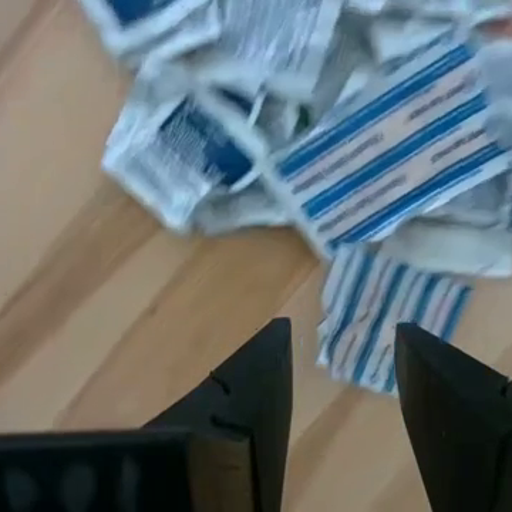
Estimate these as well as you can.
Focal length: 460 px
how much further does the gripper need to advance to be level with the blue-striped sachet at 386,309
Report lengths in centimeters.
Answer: 9.6
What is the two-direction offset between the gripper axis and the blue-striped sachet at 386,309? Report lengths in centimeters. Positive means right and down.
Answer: 2.6, 3.9
